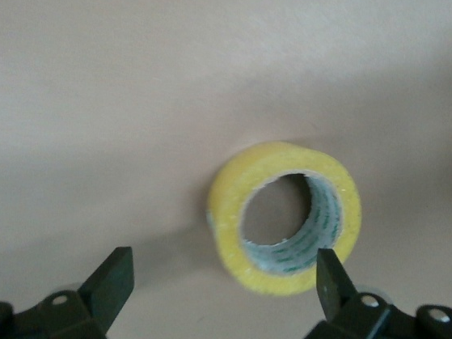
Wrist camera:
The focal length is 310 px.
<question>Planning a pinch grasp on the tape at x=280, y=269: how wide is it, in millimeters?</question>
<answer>roughly 113 mm</answer>
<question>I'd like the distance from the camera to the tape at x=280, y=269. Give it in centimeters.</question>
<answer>roughly 23.7 cm</answer>
